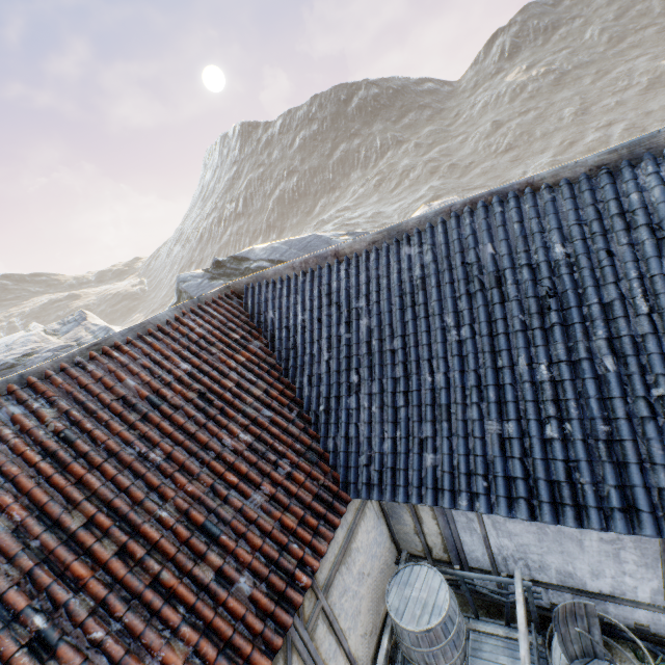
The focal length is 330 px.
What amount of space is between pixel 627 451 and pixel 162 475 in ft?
16.0

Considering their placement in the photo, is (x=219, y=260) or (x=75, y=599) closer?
(x=75, y=599)

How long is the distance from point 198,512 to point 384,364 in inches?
117

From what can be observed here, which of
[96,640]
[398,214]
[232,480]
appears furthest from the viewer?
[398,214]

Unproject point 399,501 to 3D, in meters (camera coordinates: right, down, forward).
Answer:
(0.84, 2.11, 4.16)

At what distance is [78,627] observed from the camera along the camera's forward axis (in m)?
2.78

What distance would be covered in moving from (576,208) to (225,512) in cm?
541

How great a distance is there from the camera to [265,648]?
310 cm

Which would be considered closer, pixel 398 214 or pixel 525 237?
pixel 525 237

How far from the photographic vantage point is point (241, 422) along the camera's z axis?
4.80 m

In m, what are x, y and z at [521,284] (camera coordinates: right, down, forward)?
(2.30, -0.59, 4.06)

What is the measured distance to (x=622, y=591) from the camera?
433cm

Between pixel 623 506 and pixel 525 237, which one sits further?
pixel 525 237

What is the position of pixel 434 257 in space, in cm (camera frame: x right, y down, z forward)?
(146, -108, 475)

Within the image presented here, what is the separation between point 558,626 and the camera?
14.2 ft

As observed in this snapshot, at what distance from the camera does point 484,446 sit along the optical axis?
3828 millimetres

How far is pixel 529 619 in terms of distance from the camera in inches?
199

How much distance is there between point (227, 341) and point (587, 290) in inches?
207

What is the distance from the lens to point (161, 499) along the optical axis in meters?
3.73

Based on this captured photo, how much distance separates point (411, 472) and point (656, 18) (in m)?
103

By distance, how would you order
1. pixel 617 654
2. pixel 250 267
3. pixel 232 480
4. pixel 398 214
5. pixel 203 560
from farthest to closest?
1. pixel 398 214
2. pixel 250 267
3. pixel 617 654
4. pixel 232 480
5. pixel 203 560

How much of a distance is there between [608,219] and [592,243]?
0.31m

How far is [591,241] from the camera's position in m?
3.77
